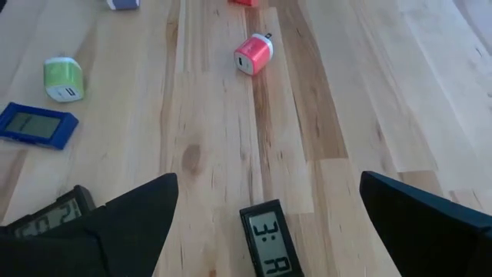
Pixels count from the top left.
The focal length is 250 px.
If the camera image is displayed rotated a half-turn, which side, right or left, would the pink block at 252,53 be on relative to the blue display at 34,125?
left

Turned a quarter turn clockwise, would the small black clock at 264,250 sit above the blue display at 34,125 in the picture?
no

After mirroring the image left-to-right, which would appear higher, the small black clock at 264,250 or the blue display at 34,125?
the blue display

